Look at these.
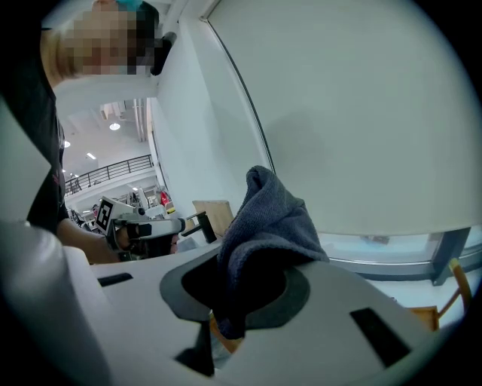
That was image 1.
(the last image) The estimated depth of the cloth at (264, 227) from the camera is 8 centimetres.
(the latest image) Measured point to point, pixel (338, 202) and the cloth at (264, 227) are 44 centimetres apart.
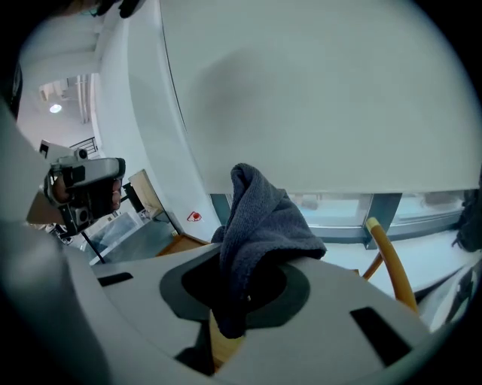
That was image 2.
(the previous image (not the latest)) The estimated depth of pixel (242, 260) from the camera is 7 centimetres.
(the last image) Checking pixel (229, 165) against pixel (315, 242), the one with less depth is pixel (315, 242).
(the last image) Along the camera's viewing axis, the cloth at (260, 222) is 9 centimetres out.
